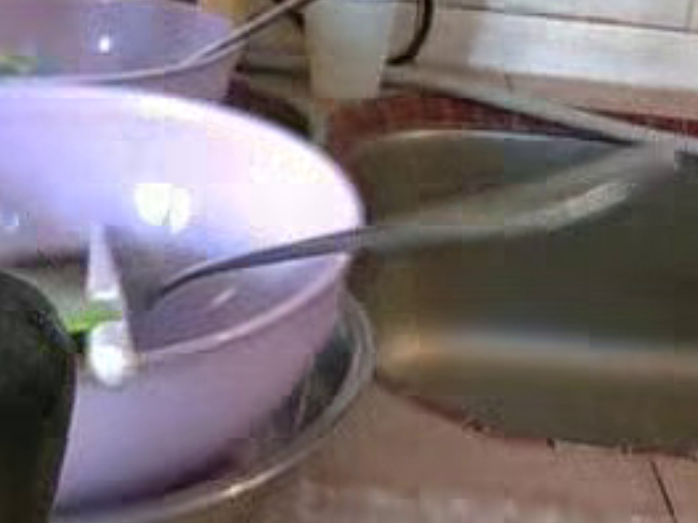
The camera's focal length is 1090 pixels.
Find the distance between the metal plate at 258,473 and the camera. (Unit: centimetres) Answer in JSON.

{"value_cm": 22.5}

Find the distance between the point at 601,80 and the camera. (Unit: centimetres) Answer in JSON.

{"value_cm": 66.7}

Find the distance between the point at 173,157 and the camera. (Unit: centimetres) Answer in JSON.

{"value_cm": 31.2}

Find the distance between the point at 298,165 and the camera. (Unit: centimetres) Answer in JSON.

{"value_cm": 29.1}

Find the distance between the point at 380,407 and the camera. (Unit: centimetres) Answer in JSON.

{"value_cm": 30.1}

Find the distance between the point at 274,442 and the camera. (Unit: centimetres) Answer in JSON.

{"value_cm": 23.5}

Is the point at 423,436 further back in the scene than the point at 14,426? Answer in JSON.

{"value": true}

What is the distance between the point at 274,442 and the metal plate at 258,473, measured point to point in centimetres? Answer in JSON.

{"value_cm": 1.2}

